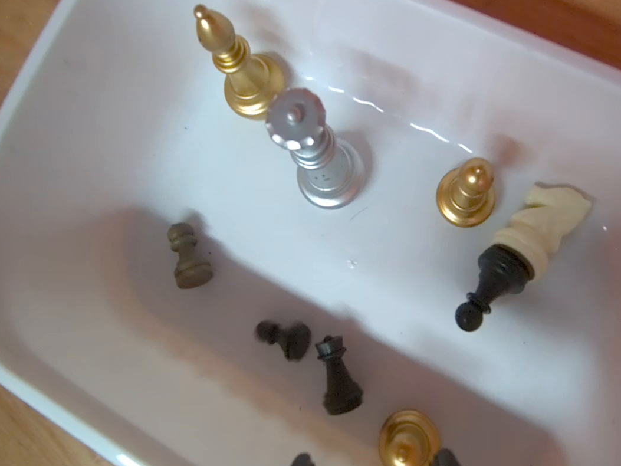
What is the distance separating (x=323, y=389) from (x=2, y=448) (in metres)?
0.164

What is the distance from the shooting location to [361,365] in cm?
17.6

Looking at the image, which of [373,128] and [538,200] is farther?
[373,128]

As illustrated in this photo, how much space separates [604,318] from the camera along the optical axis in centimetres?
14.8

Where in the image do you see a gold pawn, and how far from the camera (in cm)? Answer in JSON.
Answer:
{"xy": [406, 446], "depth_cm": 15.3}

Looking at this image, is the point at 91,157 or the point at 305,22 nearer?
the point at 305,22

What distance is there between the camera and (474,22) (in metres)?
0.120

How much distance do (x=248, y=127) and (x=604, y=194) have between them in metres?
0.164

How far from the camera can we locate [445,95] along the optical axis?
0.159 m

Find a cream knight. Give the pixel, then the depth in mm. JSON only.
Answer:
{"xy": [539, 234], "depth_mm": 146}

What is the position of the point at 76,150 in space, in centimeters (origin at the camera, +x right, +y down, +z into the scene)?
(-9.4, -3.1, 18.4)

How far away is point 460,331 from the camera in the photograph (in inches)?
6.49

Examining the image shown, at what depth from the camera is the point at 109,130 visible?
0.631 feet

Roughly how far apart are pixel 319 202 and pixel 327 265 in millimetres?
27

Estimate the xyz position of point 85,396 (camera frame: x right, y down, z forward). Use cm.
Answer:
(-7.3, 5.1, 14.5)

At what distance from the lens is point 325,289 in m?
0.184

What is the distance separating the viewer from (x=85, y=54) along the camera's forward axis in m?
0.172

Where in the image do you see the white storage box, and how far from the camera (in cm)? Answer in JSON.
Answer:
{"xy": [23, 160], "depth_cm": 16.9}

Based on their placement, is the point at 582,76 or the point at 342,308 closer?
the point at 582,76

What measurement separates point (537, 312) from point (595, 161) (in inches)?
2.43

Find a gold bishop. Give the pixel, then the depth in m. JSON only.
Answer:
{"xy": [238, 69], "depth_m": 0.179}
